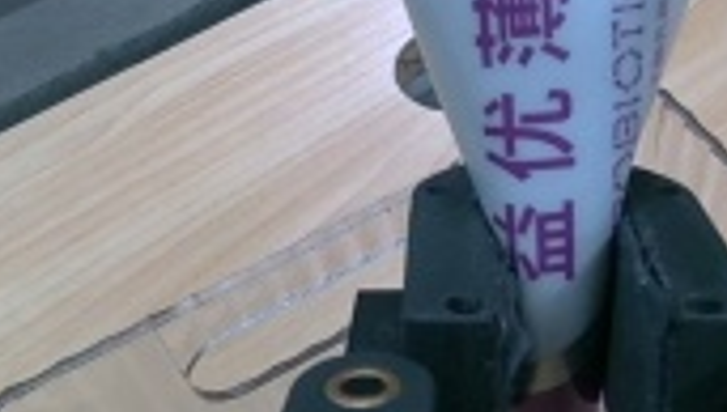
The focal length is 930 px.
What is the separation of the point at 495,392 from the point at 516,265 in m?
0.016

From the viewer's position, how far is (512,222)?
0.088m

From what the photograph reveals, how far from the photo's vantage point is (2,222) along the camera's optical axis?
31.0 cm

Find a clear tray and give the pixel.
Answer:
(189, 354)

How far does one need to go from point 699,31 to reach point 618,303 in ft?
0.835

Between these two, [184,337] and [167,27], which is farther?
[167,27]

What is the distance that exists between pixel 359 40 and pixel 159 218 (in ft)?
0.327

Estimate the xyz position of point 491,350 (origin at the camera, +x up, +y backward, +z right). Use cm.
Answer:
(-1.2, -7.7, 1.1)

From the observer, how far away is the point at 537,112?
0.083m

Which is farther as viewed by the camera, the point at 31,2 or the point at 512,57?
the point at 31,2

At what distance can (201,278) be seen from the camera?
28.1 cm

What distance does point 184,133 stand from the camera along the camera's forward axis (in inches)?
12.77

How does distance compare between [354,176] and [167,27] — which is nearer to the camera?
[354,176]

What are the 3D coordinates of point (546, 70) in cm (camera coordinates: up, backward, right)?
(1.2, -8.1, 1.6)

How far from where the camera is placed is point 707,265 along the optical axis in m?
0.082

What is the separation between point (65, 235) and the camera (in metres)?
0.301

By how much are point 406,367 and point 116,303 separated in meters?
0.220

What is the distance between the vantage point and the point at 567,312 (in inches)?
3.59
